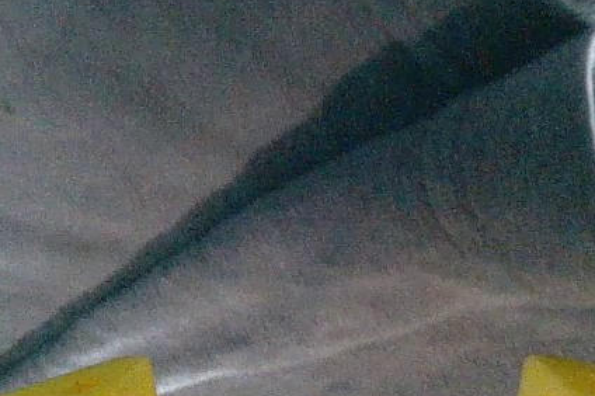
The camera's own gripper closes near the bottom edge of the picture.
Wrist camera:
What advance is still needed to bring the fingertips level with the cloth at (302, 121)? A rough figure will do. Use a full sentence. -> Depth-wise, along the approach, the cloth at (302, 121) lies in front of the fingers by 3 cm.
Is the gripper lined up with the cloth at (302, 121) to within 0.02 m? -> no
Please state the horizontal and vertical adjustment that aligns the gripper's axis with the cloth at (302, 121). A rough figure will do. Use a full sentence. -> The sideways and vertical offset from the gripper's axis to the cloth at (302, 121) is 1 cm to the left and 4 cm up.
